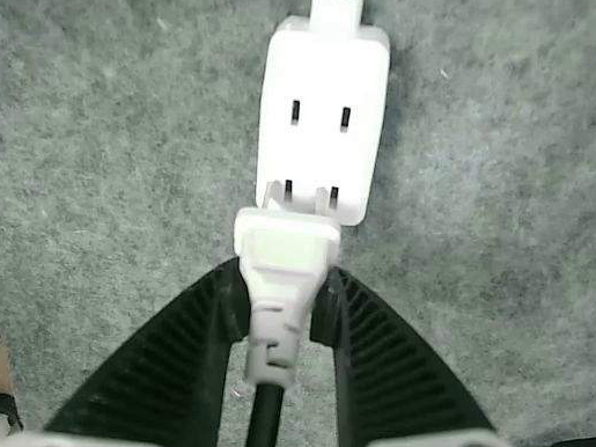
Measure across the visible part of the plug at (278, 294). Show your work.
Physical span ≈ 3.8 cm
Edge pixels: (267, 382), (289, 215)
Apparent span = √((289 − 267)² + (382 − 215)²) = 168 px
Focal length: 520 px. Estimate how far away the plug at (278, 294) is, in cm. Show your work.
Depth = focal length × physical span / apparent span = 520 × 3.8 / 168 = 11.8 cm
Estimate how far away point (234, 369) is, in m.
0.20
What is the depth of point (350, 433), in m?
0.08
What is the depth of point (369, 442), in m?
0.08
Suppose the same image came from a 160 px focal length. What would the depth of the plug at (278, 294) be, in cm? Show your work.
Depth = focal length × physical span / apparent span = 160 × 3.8 / 168 = 3.6 cm
